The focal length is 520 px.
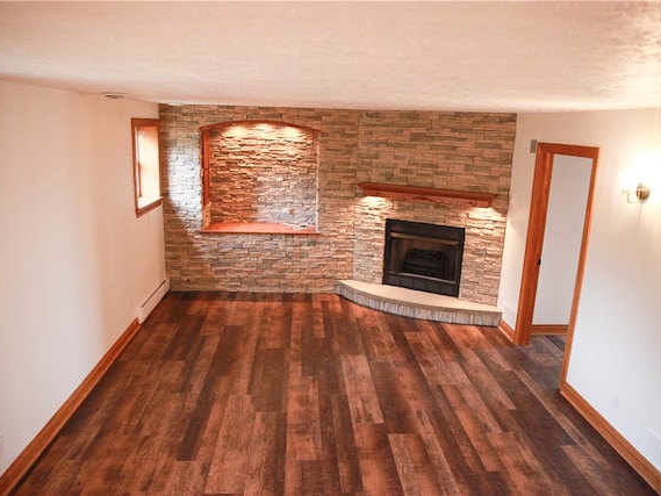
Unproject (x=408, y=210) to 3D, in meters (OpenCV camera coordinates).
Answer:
(0.92, -0.44, 6.12)

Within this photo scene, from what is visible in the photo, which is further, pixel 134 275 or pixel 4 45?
pixel 134 275

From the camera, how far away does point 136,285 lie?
536cm

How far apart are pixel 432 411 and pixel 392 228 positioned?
2779 millimetres

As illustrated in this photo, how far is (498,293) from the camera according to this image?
19.1 ft

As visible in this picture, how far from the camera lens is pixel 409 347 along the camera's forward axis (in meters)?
5.14

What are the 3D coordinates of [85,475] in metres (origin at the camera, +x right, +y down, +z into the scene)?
(-1.45, 1.35, 3.10)

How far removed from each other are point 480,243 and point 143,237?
3700mm

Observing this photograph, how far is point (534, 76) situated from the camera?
1.59 m

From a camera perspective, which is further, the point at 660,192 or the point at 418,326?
the point at 418,326

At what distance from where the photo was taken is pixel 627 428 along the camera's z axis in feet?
11.2

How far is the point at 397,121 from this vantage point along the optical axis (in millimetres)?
5980

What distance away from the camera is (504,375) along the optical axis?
15.1ft

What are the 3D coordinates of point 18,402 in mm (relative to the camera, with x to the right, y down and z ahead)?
(-1835, 907, 3073)

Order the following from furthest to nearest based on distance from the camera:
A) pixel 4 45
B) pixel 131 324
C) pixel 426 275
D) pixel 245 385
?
pixel 426 275, pixel 131 324, pixel 245 385, pixel 4 45

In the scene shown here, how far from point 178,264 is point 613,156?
498cm

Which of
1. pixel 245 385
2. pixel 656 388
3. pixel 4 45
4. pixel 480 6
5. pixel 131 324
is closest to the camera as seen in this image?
pixel 480 6

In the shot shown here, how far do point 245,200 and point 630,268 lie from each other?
480cm

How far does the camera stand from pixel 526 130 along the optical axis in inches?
205

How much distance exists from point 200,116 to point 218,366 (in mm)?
3106

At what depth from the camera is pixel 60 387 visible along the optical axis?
3634mm

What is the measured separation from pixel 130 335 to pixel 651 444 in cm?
440
